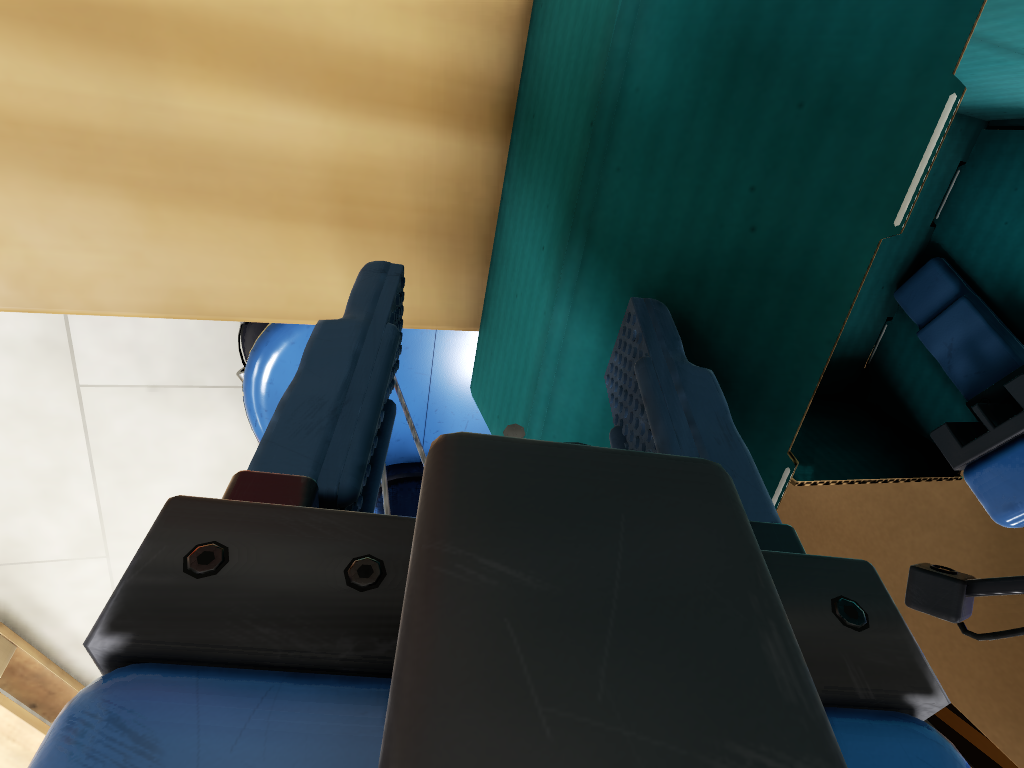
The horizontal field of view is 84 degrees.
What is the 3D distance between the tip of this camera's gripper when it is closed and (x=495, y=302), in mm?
87

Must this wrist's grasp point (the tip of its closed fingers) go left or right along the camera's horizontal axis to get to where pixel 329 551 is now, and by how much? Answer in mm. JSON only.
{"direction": "left", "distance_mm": 22}

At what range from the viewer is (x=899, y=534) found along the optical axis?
0.678 metres

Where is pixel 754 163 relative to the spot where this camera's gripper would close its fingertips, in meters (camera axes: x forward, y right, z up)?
(-0.021, 0.058, 0.036)

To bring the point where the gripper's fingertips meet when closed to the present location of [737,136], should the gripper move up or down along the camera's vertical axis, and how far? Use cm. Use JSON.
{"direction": "up", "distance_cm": 4.3}

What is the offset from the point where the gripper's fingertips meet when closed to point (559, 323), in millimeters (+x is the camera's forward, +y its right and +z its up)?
(27, 15, 3)

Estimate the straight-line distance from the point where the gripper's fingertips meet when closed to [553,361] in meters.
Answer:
0.036

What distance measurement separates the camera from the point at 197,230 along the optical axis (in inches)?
8.46

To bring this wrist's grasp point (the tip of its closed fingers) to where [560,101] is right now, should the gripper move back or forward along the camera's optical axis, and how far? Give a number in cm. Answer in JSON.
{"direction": "forward", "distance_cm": 2.7}

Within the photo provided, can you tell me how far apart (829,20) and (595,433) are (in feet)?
0.389

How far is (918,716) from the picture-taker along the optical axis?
0.068 metres

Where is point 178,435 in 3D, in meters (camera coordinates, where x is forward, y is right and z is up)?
(1.140, -0.663, -0.102)

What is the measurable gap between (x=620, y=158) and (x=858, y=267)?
67 mm

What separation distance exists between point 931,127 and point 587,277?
0.285ft

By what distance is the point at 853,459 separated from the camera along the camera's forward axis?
29.0 cm

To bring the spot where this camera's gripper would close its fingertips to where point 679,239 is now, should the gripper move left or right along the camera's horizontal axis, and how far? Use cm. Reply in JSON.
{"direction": "right", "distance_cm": 4.5}

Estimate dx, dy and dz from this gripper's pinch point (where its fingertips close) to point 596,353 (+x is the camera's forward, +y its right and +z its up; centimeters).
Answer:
(1.9, 2.6, -0.7)

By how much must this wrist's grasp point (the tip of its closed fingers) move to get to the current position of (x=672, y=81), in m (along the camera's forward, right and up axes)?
(-0.012, 0.041, 0.060)

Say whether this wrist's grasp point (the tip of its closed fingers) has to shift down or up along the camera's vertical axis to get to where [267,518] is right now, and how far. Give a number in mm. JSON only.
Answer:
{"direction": "down", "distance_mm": 33}

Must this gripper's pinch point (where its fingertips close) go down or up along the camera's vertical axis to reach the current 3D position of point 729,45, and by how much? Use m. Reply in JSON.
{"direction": "up", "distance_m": 0.063}
